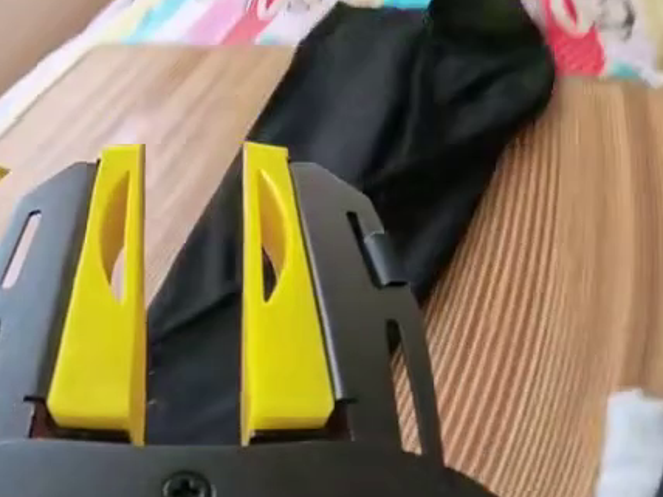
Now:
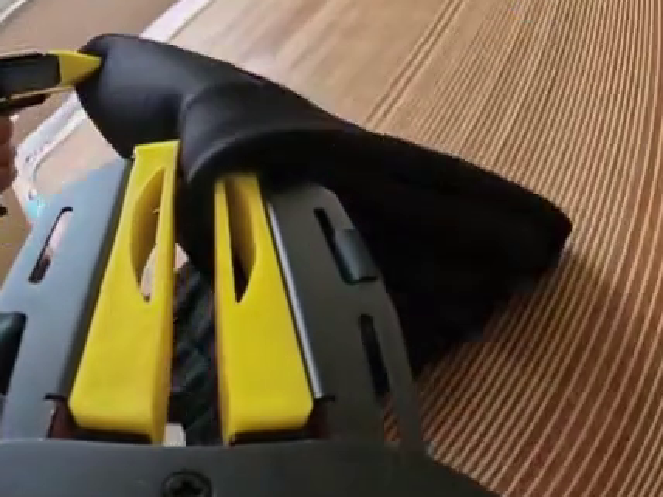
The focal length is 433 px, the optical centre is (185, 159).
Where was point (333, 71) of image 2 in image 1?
[174, 188]
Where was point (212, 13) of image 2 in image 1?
[66, 87]
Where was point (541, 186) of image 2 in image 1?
hidden
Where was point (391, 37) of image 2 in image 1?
[230, 155]
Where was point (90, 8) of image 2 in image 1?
out of view
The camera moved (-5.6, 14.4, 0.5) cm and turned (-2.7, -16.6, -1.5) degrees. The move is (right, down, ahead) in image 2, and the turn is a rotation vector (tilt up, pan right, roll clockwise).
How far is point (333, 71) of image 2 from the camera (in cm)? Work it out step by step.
In image 1: (174, 188)
Lens distortion: too large to triangulate
Depth by eye ≈ 60.1 cm
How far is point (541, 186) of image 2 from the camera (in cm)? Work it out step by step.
In image 1: hidden, so can't triangulate
Depth by eye ≈ 30.2 cm
